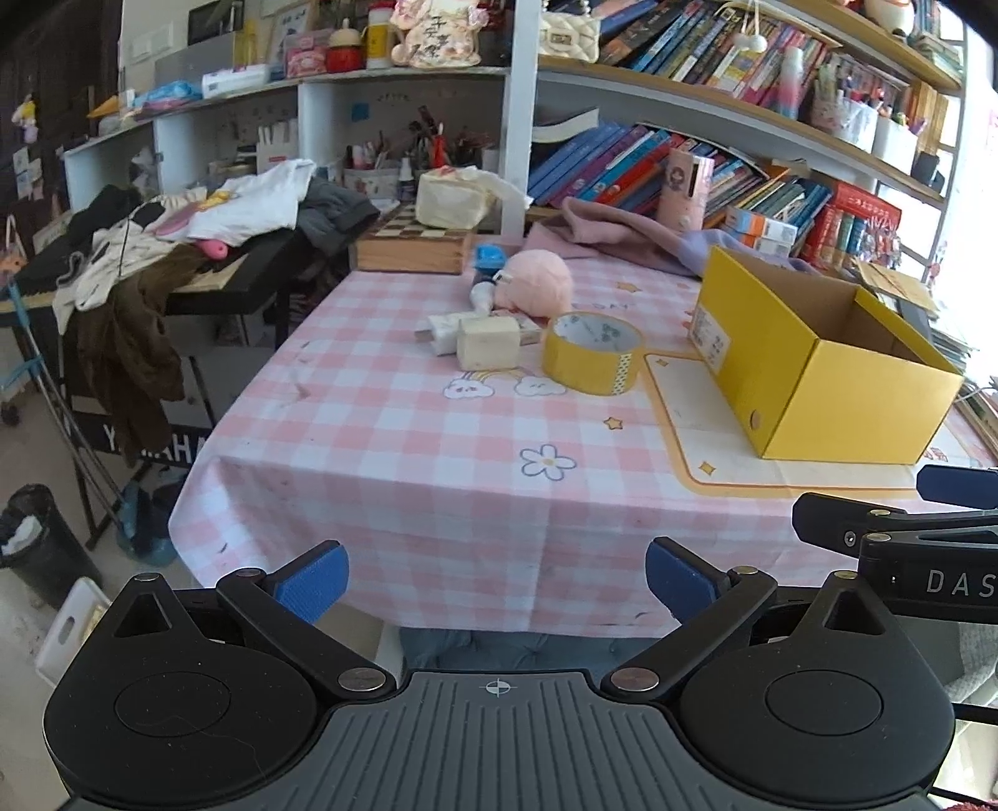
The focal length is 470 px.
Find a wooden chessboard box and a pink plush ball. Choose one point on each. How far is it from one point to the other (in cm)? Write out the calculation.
Wooden chessboard box: pixel (415, 246), depth ≈ 57.8 cm
Pink plush ball: pixel (541, 280), depth ≈ 45.6 cm
Gap in the image plane ≈ 18.0 cm
Depth gap = 57.8 - 45.6 = 12.2 cm
Distance = √(gap in the image plane² + depth gap²) = √(18.0² + 12.2²) = 21.7 cm
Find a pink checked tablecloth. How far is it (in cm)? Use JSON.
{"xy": [400, 436], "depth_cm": 34.4}
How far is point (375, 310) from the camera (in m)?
0.505
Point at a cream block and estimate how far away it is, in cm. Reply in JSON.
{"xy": [488, 342], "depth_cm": 40.4}
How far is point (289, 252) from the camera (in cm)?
62.3
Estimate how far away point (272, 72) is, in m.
0.671
